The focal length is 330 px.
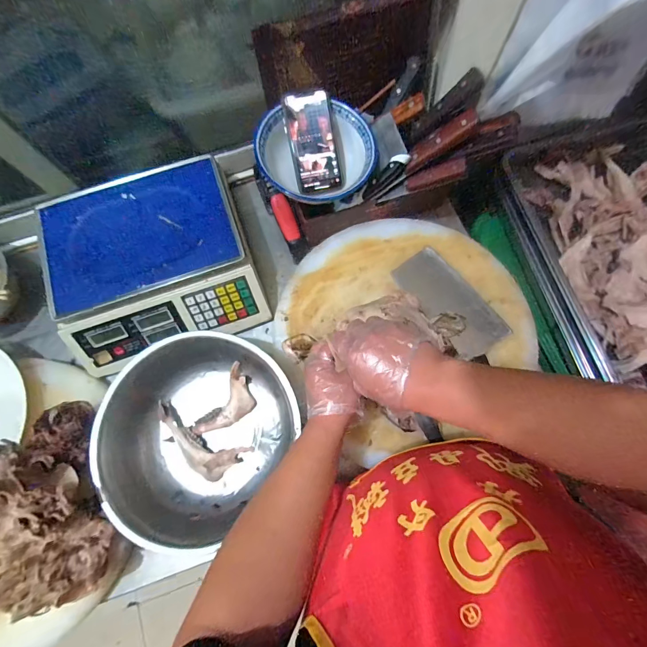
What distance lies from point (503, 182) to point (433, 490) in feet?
1.988

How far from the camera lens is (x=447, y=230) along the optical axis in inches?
24.79

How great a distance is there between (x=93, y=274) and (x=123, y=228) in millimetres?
91

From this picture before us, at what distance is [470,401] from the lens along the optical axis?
0.299 meters

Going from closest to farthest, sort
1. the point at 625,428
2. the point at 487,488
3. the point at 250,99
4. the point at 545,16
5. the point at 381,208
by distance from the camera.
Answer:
the point at 625,428 → the point at 487,488 → the point at 545,16 → the point at 381,208 → the point at 250,99

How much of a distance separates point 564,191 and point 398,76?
0.385 meters

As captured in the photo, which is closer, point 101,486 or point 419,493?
point 419,493

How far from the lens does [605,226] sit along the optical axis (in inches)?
23.17

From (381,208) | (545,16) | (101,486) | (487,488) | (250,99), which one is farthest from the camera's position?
(250,99)

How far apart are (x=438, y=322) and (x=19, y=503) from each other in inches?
25.11

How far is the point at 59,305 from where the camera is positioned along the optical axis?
20.83 inches

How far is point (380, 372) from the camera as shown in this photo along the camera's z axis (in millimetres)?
339

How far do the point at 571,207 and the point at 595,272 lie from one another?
0.422 feet

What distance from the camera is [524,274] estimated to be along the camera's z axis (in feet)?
2.252

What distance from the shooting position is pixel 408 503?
0.314 meters

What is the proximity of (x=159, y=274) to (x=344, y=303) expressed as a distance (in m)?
0.317

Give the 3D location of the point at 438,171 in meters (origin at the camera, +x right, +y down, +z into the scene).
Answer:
(0.183, -0.243, 0.532)

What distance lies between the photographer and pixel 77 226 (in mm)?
561

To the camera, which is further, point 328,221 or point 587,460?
point 328,221

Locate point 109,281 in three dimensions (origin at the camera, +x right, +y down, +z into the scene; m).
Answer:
(-0.349, -0.069, 0.544)

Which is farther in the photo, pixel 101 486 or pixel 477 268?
pixel 477 268

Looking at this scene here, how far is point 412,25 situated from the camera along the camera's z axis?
49.3 centimetres

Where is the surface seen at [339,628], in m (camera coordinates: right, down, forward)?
(0.011, 0.215, 0.235)
